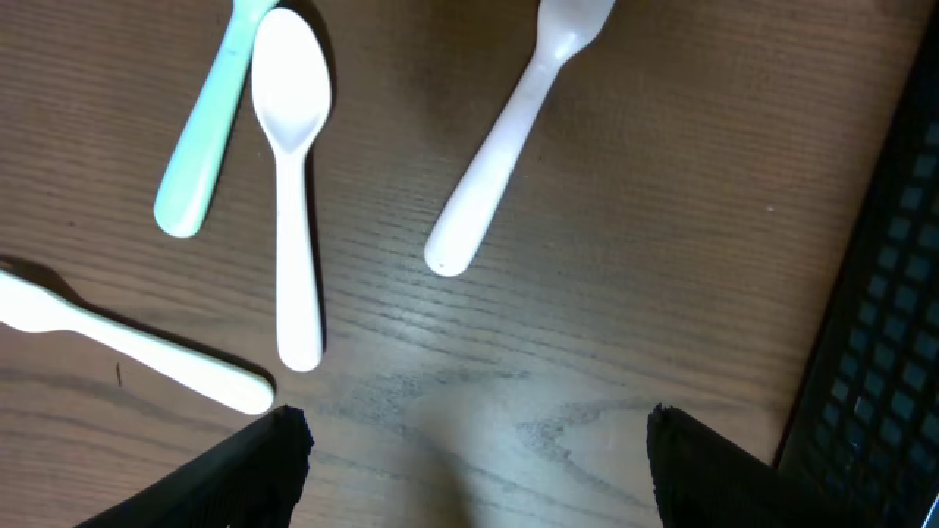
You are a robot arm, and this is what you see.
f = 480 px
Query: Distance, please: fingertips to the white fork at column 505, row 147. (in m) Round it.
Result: 0.14 metres
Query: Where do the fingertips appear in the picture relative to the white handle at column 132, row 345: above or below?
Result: Below
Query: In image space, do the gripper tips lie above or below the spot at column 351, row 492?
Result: Above
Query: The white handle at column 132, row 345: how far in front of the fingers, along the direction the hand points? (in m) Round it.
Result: 0.12 metres
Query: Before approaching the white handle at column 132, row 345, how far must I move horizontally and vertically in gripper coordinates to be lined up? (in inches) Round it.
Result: Left 7 inches and down 3 inches
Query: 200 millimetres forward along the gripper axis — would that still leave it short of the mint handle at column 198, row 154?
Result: No
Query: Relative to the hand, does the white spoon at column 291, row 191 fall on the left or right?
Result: Left
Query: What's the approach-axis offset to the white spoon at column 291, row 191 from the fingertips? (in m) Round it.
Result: 0.13 metres
